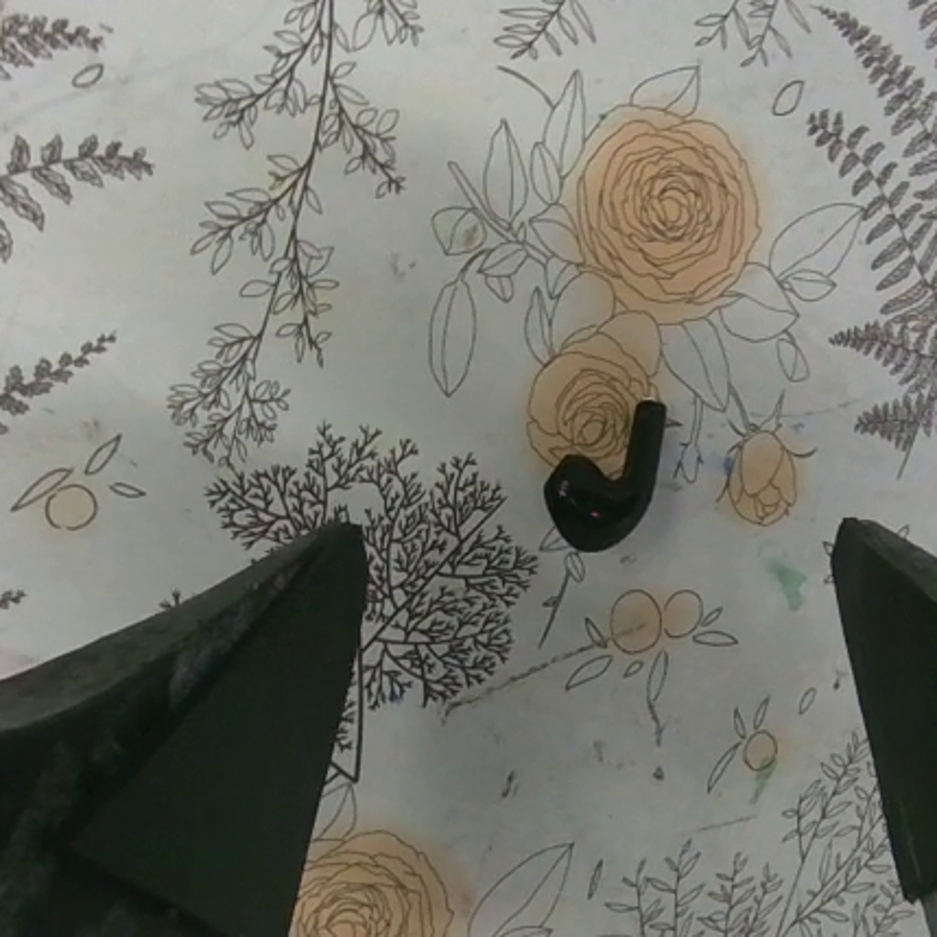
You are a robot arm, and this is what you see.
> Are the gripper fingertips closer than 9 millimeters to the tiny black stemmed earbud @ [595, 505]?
no
